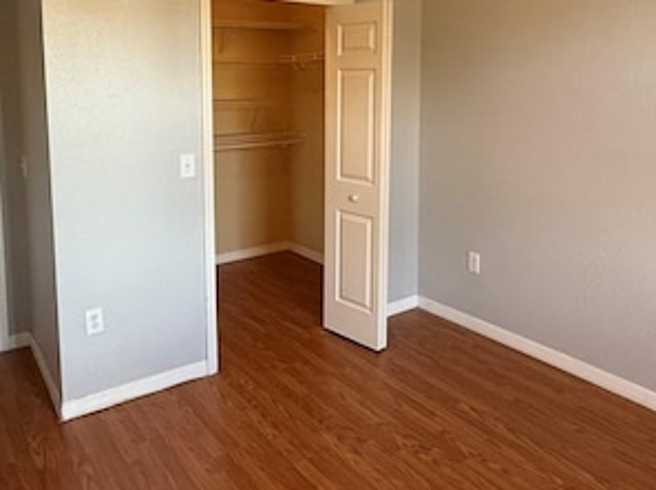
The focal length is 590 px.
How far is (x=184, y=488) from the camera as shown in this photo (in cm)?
243

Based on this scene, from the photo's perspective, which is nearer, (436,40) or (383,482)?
(383,482)

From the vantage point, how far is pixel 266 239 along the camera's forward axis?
533cm

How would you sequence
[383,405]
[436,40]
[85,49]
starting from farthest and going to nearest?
[436,40] > [383,405] > [85,49]

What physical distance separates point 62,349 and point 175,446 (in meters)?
0.67

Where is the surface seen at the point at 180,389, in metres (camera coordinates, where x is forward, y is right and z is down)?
(3.10, -0.74, 0.68)

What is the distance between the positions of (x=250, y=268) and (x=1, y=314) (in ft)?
6.42

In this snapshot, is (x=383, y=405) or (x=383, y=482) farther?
(x=383, y=405)

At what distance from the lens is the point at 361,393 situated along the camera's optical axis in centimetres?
308

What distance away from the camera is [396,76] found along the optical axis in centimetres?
357

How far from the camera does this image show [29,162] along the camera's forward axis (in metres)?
2.96

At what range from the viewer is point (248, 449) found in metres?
2.66

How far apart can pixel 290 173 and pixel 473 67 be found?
2.33 metres

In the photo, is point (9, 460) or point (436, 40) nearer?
point (9, 460)

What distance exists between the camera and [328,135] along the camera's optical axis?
3465 millimetres

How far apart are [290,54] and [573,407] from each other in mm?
3392

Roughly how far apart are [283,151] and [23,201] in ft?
7.97

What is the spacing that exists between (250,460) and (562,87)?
90.0 inches

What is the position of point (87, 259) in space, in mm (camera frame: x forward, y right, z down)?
(2704, -1093, 38)

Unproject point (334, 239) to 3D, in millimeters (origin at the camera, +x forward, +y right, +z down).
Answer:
(3610, 36, -69)

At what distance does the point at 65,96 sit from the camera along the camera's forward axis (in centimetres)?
246

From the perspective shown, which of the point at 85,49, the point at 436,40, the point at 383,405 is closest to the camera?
the point at 85,49

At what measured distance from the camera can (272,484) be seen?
246 cm
